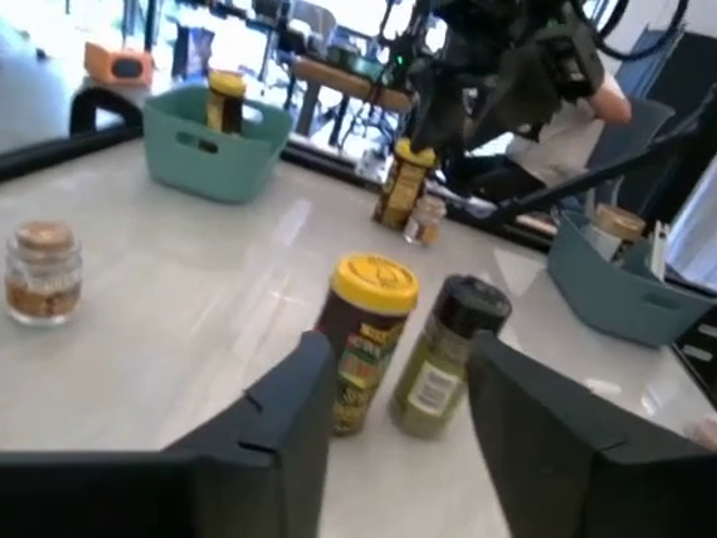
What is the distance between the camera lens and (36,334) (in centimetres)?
27.2

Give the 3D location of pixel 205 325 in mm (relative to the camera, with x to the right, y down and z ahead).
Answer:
(-103, 38, 325)

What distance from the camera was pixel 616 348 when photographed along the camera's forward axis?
536 millimetres

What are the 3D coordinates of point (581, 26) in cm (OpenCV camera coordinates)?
(16.4, -17.8, 35.5)

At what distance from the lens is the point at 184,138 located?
0.485 m

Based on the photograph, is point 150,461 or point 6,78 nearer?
point 150,461

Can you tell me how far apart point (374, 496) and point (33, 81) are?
123.66 inches

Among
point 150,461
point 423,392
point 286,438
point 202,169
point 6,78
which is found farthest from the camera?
point 6,78

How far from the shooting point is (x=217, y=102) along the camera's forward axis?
0.578 meters

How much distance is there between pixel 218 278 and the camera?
0.372 metres

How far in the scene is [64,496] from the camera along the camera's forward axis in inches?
1.41

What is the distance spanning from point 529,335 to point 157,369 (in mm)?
358

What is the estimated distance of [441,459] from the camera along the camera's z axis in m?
0.292

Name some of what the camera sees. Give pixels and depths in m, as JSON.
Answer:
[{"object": "black-lid jar", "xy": [448, 357], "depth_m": 0.288}]

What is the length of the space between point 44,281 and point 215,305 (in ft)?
0.349

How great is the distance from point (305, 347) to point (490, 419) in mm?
37

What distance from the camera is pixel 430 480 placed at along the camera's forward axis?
27.6cm
